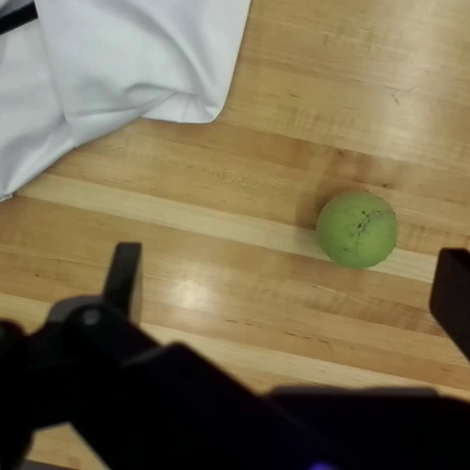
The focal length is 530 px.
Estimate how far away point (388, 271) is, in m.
0.496
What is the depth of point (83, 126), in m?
0.434
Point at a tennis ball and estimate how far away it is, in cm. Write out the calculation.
Pixel: (356, 224)
Opposite edges: (316, 230), (396, 230)
Span in the image = 396 - 316 = 80 px
Actual span ≈ 6.3 cm
Distance = focal length × actual span / span in the image = 530 × 6.3 / 80 = 41.7 cm
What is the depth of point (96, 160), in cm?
47.0
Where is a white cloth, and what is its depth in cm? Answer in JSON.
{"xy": [123, 54], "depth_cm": 40.7}
